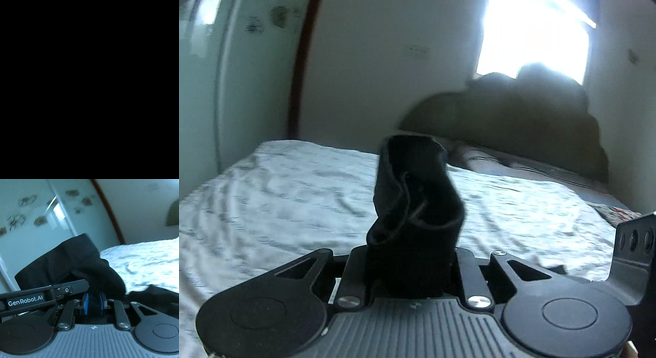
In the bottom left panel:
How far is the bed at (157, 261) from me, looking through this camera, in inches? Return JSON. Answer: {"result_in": 14.2}
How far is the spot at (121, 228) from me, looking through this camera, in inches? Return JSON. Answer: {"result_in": 61.6}
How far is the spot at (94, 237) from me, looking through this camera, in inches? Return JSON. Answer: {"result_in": 54.2}
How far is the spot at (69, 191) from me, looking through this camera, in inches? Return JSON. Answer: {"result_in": 41.1}
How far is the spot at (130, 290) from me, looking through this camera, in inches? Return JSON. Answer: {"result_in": 12.0}
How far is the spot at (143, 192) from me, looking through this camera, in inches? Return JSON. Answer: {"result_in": 36.9}
